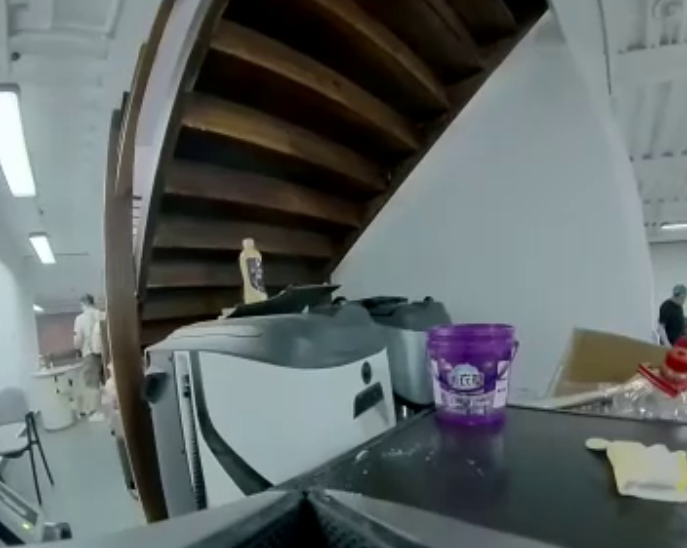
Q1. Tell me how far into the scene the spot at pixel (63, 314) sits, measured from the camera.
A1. Approximately 3380 mm

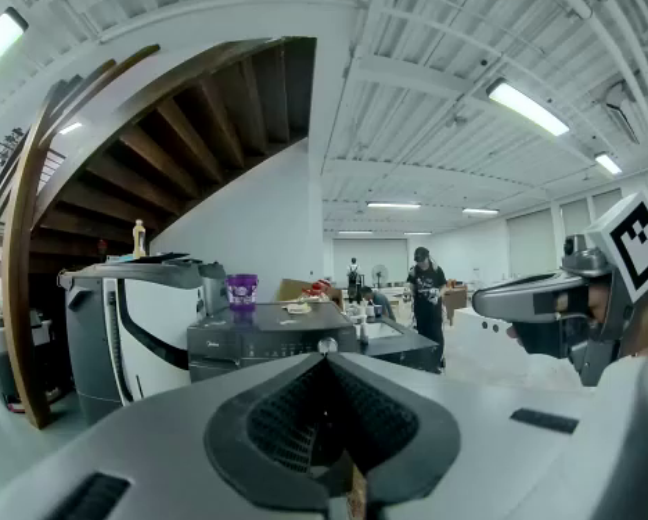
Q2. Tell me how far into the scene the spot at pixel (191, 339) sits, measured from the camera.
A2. Approximately 628 mm

